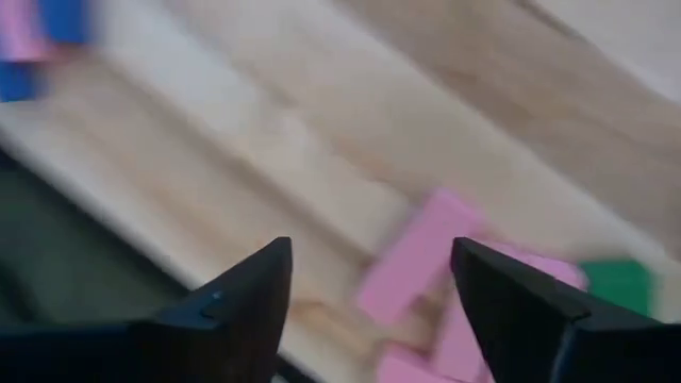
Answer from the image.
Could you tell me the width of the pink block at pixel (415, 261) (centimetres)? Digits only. 2.8
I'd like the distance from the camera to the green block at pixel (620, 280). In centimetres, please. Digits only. 15.1
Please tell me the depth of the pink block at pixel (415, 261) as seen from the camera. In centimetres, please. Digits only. 18.1
